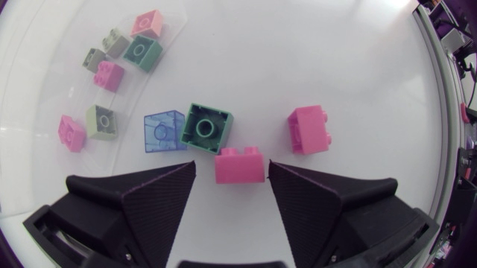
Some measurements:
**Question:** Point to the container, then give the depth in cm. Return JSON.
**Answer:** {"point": [140, 95], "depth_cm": 16}

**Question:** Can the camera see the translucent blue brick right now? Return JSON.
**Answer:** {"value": true}

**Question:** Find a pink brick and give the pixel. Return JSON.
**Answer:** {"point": [242, 159]}

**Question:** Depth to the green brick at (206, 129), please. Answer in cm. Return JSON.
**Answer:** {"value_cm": 13}

